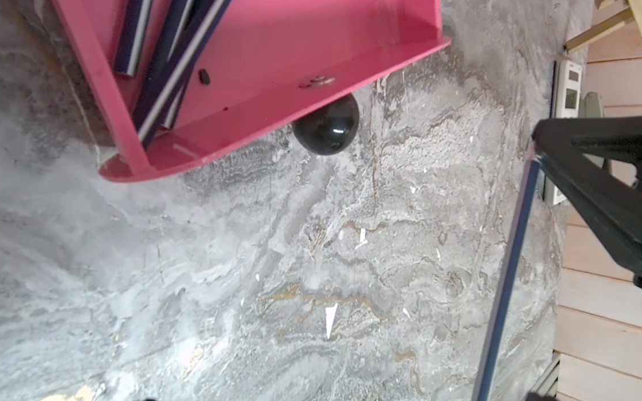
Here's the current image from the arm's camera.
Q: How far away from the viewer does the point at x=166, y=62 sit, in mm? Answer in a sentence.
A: The depth of the point at x=166, y=62 is 130 mm.
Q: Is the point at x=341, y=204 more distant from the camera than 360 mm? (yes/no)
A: No.
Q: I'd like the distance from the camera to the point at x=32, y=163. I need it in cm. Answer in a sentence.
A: Seen from the camera, the point at x=32, y=163 lies at a depth of 12.1 cm.
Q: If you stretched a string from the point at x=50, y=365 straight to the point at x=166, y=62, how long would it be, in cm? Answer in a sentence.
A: The 3D distance between the point at x=50, y=365 and the point at x=166, y=62 comes to 10.1 cm.
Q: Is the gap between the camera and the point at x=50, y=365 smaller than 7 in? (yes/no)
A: Yes.
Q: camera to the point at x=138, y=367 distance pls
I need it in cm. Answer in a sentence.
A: The range from the camera to the point at x=138, y=367 is 15.1 cm.
